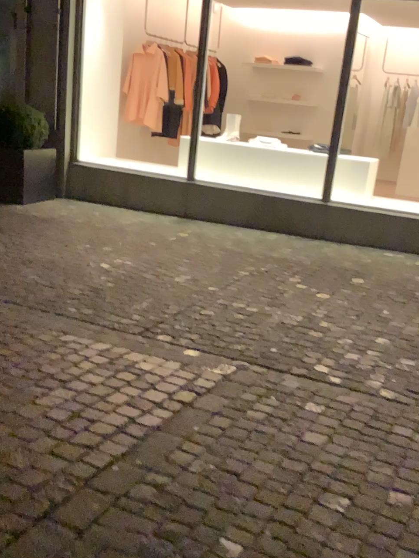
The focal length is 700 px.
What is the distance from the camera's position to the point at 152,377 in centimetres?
342

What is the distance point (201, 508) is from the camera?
7.75ft

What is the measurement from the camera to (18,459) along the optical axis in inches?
101

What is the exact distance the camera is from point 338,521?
2.35 m

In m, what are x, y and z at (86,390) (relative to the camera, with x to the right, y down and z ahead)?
(-0.56, 0.52, 3.20)

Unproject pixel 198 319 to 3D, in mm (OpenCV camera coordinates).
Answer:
(-69, 254, 4386)

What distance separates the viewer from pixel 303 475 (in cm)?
263

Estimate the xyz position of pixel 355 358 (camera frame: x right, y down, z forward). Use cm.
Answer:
(82, 45, 394)

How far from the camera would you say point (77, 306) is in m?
4.43

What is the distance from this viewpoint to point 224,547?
216cm

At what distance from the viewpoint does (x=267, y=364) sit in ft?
12.3

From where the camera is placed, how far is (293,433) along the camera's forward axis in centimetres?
298
